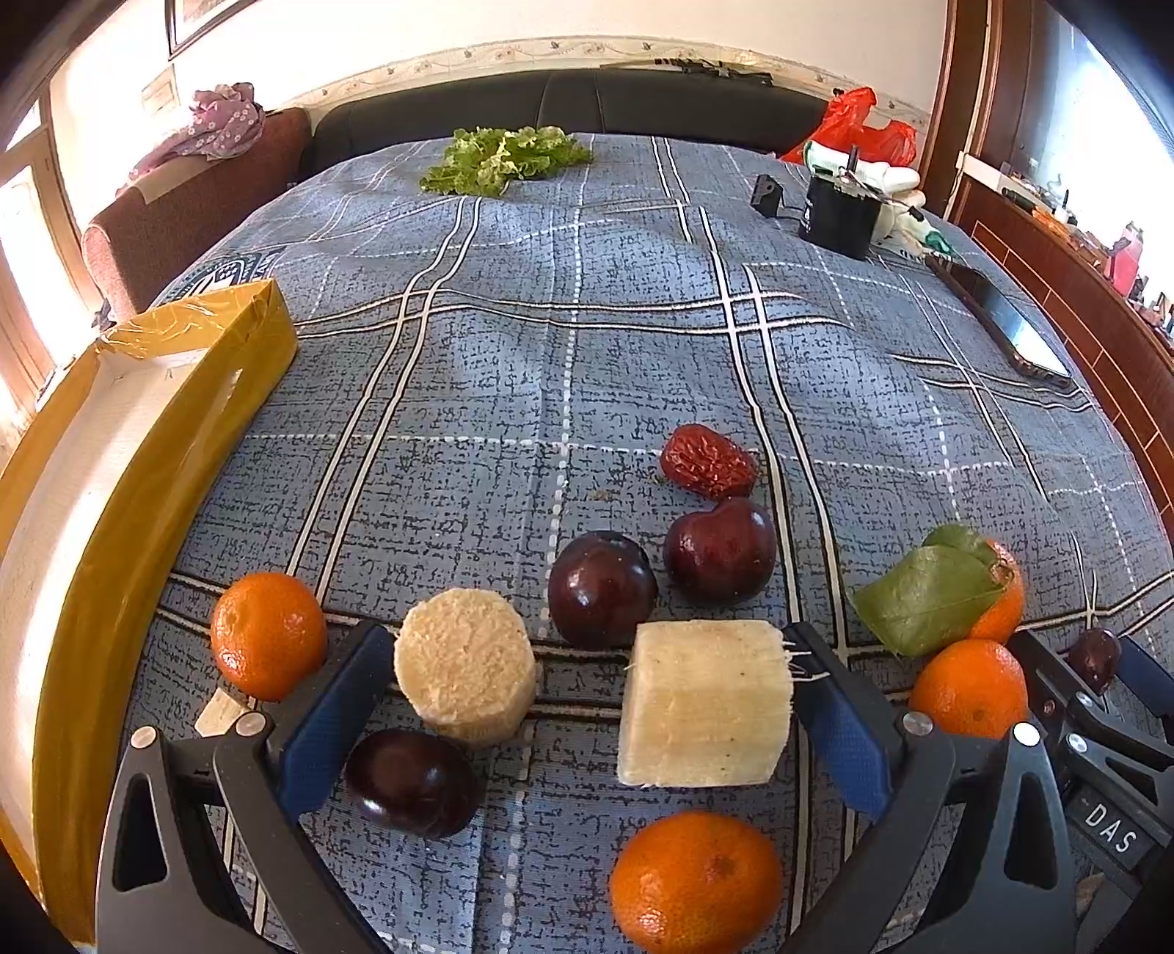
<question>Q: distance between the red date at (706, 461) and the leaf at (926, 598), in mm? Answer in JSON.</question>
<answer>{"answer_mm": 75}</answer>
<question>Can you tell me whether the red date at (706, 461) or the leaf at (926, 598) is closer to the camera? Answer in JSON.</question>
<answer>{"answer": "leaf"}</answer>
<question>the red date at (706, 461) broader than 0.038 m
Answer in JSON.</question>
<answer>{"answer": false}</answer>
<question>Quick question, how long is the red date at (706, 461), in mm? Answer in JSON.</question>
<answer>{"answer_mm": 30}</answer>
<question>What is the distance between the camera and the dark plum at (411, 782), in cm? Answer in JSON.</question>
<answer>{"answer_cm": 7.1}</answer>
